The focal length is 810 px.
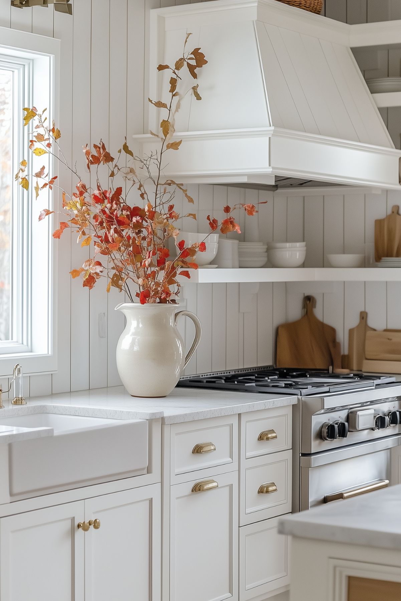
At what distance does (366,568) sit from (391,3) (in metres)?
3.55

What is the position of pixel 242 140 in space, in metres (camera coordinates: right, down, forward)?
(0.17, -0.64, 3.25)

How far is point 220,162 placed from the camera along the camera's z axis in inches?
129

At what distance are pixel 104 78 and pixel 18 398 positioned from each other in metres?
1.37

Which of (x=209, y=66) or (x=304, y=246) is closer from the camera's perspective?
(x=209, y=66)

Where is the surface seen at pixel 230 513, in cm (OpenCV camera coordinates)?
(11, 76, 290)

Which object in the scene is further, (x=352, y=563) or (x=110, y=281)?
(x=110, y=281)

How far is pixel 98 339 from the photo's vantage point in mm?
3332

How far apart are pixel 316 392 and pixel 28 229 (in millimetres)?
1296

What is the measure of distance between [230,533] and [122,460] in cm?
63

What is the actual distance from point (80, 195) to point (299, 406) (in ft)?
3.83

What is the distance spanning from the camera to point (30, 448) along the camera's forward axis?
2219mm

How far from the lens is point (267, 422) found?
3.05m

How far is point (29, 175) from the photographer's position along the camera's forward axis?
3.12 meters

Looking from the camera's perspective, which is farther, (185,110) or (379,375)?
(379,375)

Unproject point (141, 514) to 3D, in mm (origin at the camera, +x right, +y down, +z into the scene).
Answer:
(-185, 673, 2561)

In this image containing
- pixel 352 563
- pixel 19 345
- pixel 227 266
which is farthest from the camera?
pixel 227 266

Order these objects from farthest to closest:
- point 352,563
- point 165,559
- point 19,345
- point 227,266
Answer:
point 227,266
point 19,345
point 165,559
point 352,563

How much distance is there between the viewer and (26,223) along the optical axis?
313 cm

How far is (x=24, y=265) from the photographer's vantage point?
3.13 meters

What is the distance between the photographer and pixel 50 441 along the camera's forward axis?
2275mm

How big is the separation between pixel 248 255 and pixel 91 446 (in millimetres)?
1737

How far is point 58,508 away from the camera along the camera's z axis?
7.50 feet
